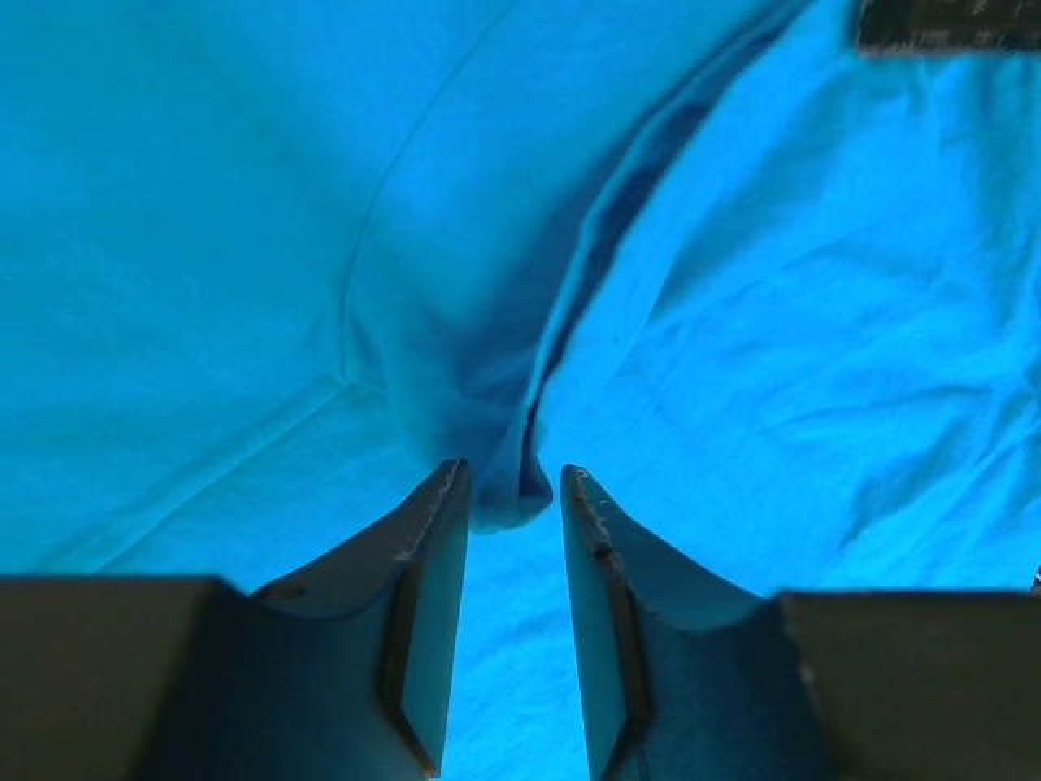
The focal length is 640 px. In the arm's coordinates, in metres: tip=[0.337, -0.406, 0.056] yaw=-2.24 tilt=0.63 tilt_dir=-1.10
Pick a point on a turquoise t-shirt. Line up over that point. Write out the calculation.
Turquoise t-shirt: at (488, 407)
Going straight down, the gripper lands at: (495, 451)
Offset right in the image ≈ 0.000 m
Offset up in the image ≈ 0.009 m
Image right, in the arm's axes = (cos(yaw), sin(yaw)) = (cos(-2.24), sin(-2.24)) = (-0.620, -0.784)
Image up, in the arm's axes = (-sin(yaw), cos(yaw)) = (0.784, -0.620)
Move = offset right · image right + offset up · image up = 0.000 · (-0.620, -0.784) + 0.009 · (0.784, -0.620) = (0.007, -0.006) m
New position = tip + move = (0.337, -0.406) + (0.007, -0.006) = (0.344, -0.412) m
Length of the move = √(0.007² + (-0.006)²) = 0.009 m
Lined up to begin with (within 0.02 m)? 0.009 < 0.02, so yes
